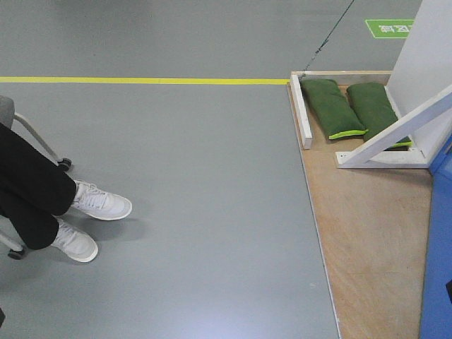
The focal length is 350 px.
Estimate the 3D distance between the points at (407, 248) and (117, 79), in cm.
181.2
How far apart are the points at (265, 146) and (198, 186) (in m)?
0.414
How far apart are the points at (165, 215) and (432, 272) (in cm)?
102.4
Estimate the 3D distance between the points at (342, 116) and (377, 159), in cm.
28.1
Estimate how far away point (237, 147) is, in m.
1.770
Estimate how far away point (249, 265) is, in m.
1.362
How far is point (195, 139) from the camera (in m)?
1.787
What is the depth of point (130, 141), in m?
1.794
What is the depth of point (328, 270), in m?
1.332
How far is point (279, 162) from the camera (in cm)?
168.9
